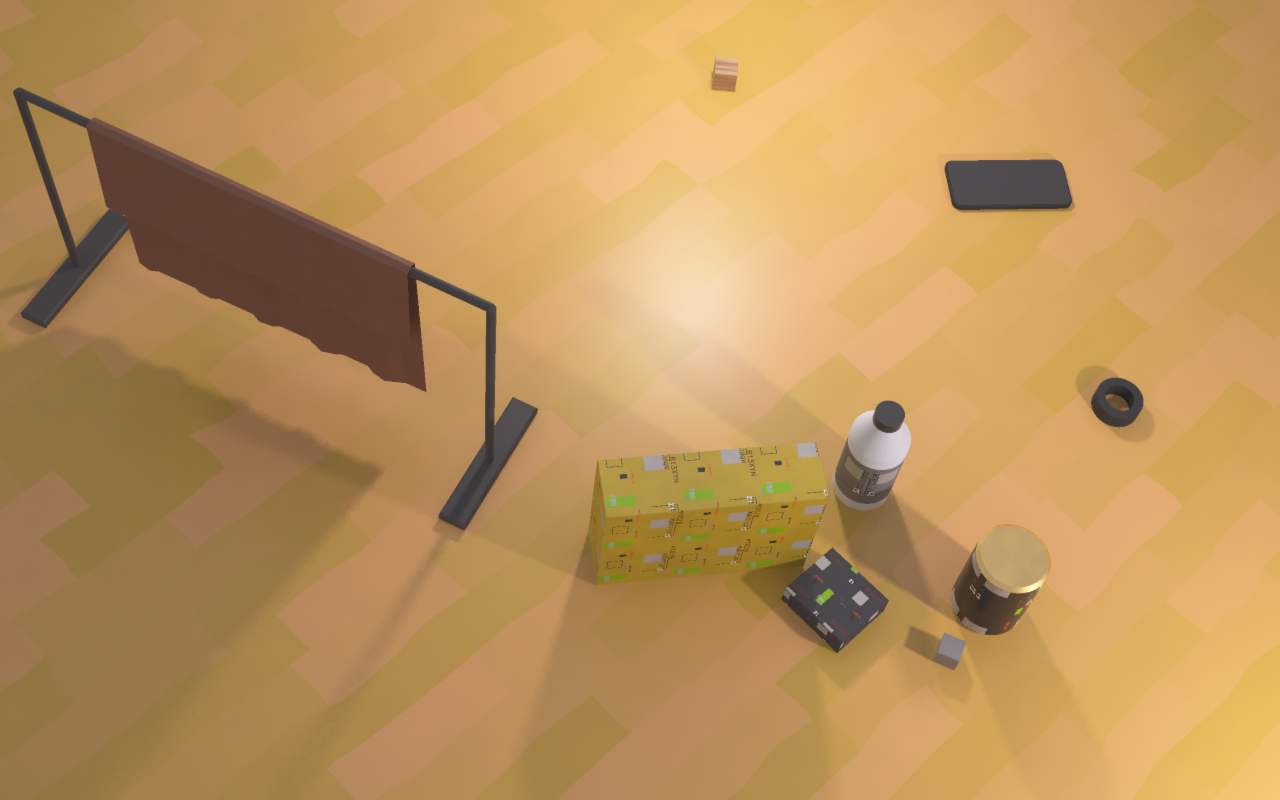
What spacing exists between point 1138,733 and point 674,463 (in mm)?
535

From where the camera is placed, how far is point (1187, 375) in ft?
6.286

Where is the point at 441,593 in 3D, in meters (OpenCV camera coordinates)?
(-0.198, 0.193, 1.705)

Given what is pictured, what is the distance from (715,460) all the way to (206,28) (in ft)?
2.916

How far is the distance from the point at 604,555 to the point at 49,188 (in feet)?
2.222

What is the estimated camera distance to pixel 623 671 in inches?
66.04

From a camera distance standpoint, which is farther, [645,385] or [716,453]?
[645,385]

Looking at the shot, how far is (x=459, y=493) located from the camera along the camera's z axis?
1751 mm

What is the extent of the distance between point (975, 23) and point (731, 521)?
34.10 inches

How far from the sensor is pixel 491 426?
5.602ft

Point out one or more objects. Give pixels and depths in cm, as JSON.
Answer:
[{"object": "phone", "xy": [1007, 184], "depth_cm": 202.8}, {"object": "block", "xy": [725, 73], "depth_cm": 205.6}]

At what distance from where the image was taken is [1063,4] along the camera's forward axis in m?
2.201

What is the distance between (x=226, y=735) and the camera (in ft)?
5.287

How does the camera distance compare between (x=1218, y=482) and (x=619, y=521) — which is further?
(x=1218, y=482)

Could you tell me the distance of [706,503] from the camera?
1613 millimetres

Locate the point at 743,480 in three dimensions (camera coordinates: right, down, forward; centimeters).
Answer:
(9.9, 7.7, 162.9)

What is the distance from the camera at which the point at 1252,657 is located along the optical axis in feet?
5.713

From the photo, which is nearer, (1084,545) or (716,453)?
(716,453)
